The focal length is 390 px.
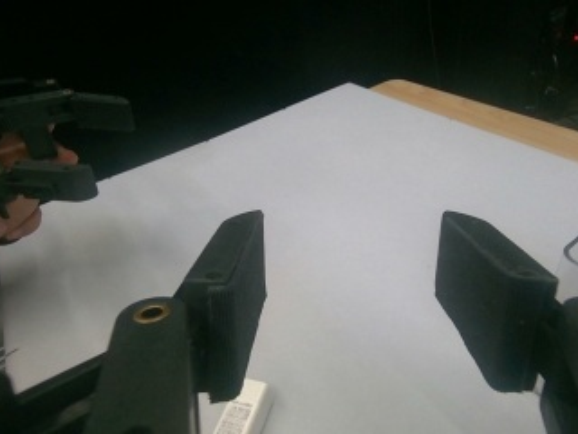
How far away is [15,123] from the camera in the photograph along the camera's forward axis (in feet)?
0.931

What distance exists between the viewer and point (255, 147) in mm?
500

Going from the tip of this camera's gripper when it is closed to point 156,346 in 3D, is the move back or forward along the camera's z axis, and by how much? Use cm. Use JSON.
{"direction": "back", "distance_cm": 5.2}

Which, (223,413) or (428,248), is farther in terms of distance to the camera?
(428,248)

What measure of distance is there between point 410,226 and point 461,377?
0.463ft

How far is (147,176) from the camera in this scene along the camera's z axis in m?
0.479

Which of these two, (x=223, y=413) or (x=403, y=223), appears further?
(x=403, y=223)

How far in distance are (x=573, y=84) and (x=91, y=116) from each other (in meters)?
2.193

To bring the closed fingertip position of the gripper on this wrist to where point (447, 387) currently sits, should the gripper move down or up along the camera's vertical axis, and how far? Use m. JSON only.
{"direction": "down", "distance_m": 0.094}

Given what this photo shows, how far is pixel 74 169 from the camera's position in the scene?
0.235 meters

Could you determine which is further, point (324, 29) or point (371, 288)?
point (324, 29)

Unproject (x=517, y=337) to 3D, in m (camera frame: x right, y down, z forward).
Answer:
(0.042, 0.022, 0.069)

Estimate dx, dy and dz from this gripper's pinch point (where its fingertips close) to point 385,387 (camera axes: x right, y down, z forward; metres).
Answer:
(0.043, 0.096, 0.120)

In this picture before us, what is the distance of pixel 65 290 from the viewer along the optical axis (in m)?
0.345

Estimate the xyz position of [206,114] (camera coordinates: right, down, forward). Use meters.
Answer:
(-0.184, -0.230, 0.896)

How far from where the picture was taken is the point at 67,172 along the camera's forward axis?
0.233 m

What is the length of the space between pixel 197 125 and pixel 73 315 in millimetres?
636

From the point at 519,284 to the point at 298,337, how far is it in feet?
0.717

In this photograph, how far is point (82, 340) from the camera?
0.980 feet

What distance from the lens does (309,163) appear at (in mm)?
449

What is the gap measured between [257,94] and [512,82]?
3.535ft

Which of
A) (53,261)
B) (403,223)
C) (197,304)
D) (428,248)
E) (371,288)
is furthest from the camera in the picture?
(53,261)

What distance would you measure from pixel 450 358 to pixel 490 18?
1545mm

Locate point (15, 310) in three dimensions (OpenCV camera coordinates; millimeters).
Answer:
(-225, 77, 334)

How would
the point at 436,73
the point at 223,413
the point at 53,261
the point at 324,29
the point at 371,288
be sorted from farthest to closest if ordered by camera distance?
the point at 436,73, the point at 324,29, the point at 53,261, the point at 371,288, the point at 223,413

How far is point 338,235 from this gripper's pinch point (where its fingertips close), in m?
0.236

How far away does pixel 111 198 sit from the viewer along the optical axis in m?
0.452
